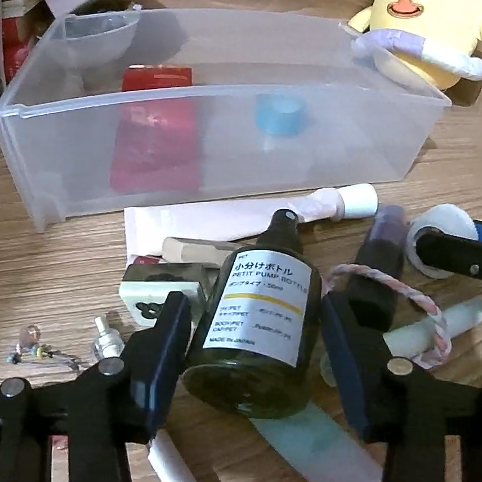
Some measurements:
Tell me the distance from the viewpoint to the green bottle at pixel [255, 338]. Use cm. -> 9.2 cm
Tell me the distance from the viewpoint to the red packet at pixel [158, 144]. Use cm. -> 15.9 cm
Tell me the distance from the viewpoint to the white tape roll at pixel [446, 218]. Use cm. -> 16.9 cm
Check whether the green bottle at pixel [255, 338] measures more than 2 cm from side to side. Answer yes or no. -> Yes
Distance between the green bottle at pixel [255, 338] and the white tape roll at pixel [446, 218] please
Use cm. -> 13.3 cm
